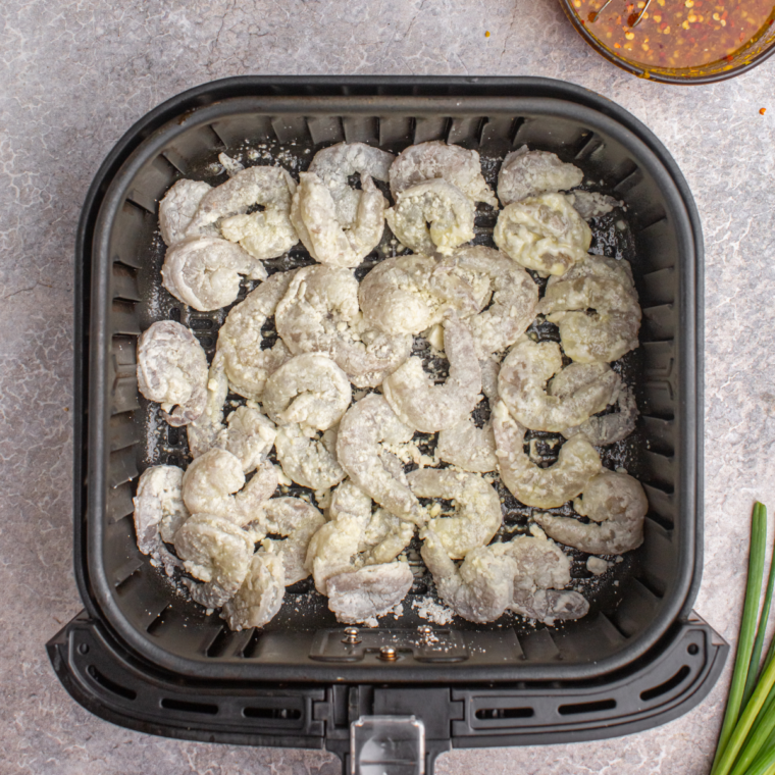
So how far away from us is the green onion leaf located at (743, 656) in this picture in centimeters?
33.9 cm
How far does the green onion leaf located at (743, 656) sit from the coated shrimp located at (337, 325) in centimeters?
21.6 cm
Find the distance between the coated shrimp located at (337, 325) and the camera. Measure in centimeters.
33.1 cm
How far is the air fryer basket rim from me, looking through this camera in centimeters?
29.8 cm
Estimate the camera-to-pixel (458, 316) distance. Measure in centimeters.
32.6 cm
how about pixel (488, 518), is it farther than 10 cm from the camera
yes
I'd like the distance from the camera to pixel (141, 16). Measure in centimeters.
34.6 cm
